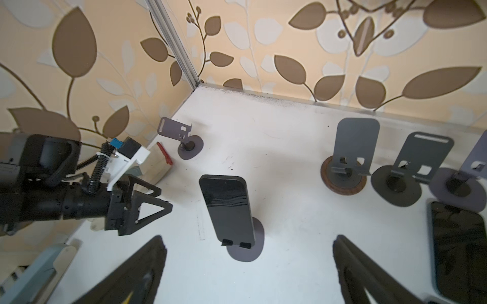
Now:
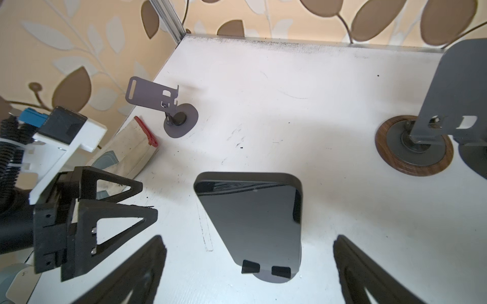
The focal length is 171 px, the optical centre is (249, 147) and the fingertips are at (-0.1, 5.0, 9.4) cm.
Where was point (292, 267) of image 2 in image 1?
[252, 243]
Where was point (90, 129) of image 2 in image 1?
[142, 151]
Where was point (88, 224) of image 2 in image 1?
[137, 204]
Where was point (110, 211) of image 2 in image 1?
[148, 199]
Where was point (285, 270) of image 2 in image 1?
[247, 245]
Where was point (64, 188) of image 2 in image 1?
[121, 184]
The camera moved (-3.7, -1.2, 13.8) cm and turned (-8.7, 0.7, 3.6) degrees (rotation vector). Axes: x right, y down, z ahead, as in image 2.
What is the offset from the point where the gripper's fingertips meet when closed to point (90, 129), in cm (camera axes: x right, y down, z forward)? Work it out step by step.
Match in image 1: (142, 151)
Lens distortion: small
Corrected for the turn = (142, 151) rotated by (8.7, -0.7, -3.6) degrees = (138, 132)
Shift in x = 138 - 90 = 48 px
Pixels from centre = 138 - 249 = -111 px
Depth = (focal length * move right - pixels from centre * move ahead) / shift = (171 * (-3.7) - (-111) * 13.8) / 48 = (-632.7 - (-1531.8)) / 48 = 899.1 / 48 = 18.7 cm
Right of the camera = (x - centre x) * depth / focal length = (90 - 249) * 18.7 / 171 = -17.4 cm
Down from the camera = (y - centre y) * depth / focal length = (129 - 147) * 18.7 / 171 = -2.0 cm
Offset = (right, down, depth) - fingertips = (-17.4, -2.0, 18.7) - (-0.1, 5.0, 9.4) = (-17.3, -7.0, 9.3) cm
Is that point where the fingertips would close? no
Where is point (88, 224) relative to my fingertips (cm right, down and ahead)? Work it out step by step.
Match in image 1: (137, 204)
Lens distortion: small
Corrected for the turn = (137, 204) rotated by (8.7, -0.7, -3.6) degrees = (142, 183)
Shift in x = 142 - 88 = 54 px
Pixels from centre = 142 - 249 = -107 px
Depth = (focal length * move right - pixels from centre * move ahead) / shift = (171 * (-3.7) - (-107) * 13.8) / 54 = (-632.7 - (-1476.6)) / 54 = 843.9 / 54 = 15.6 cm
Right of the camera ~ -14.8 cm
Down from the camera ~ 6.6 cm
Offset = (right, down, depth) - fingertips = (-14.8, 6.6, 15.6) - (-0.1, 5.0, 9.4) = (-14.7, 1.6, 6.2) cm
Is that point where the fingertips would close? no
